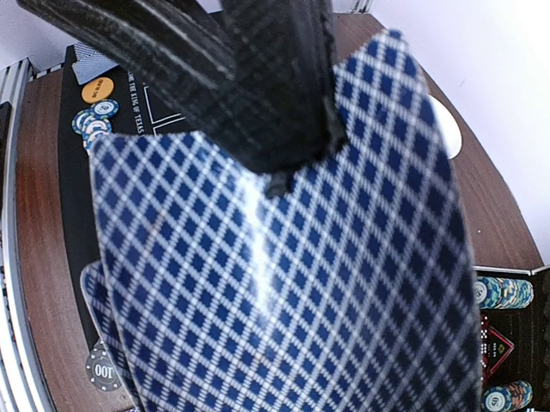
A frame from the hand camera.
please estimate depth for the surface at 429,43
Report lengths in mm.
About 457 millimetres from the camera.
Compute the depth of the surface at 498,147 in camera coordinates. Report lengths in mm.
Depth: 399 millimetres.
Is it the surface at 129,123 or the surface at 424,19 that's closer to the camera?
The surface at 129,123.
